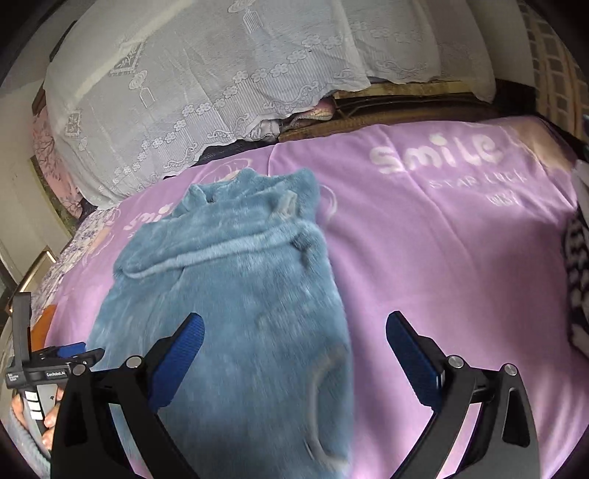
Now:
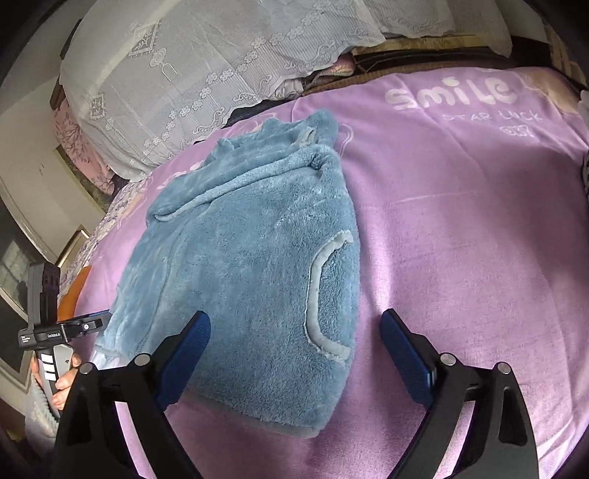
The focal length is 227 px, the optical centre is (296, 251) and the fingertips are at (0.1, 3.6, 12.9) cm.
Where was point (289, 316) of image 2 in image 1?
[289, 432]
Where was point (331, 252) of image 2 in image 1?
[327, 373]
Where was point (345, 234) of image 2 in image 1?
[339, 350]
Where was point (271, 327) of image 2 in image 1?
[271, 439]
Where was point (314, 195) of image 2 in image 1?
[302, 295]
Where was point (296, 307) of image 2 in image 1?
[296, 425]
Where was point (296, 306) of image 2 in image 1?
[295, 424]
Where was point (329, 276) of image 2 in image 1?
[326, 398]
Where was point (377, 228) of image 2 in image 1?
[371, 335]
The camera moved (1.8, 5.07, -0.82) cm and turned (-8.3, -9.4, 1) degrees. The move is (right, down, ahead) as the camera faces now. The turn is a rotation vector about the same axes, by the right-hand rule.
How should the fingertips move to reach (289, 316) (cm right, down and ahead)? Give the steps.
Match in image 1: (289, 432)
Lens distortion: too large to triangulate
Depth by eye ≈ 11.5 cm
Right of the camera = (x - centre x) × depth / focal length = (289 - 296) × 11.5 / 227 = -0.4 cm
Down from the camera = (y - centre y) × depth / focal length = (316 - 251) × 11.5 / 227 = 3.3 cm
From the fingertips = (right, down, depth) - fingertips = (-0.4, 3.3, 11.5) - (0.1, 3.6, 12.9) = (-0.5, -0.3, -1.4) cm
Would closing now pinch that exact spot? yes
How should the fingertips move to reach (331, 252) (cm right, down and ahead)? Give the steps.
Match in image 1: (327, 373)
Lens distortion: too large to triangulate
Depth by eye ≈ 12.9 cm
Right of the camera = (x - centre x) × depth / focal length = (331 - 296) × 12.9 / 227 = 2.0 cm
Down from the camera = (y - centre y) × depth / focal length = (252 - 251) × 12.9 / 227 = 0.1 cm
From the fingertips = (right, down, depth) - fingertips = (2.0, 0.1, 12.9) - (0.1, 3.6, 12.9) = (1.9, -3.5, 0.0) cm
Would closing now pinch that exact spot? no
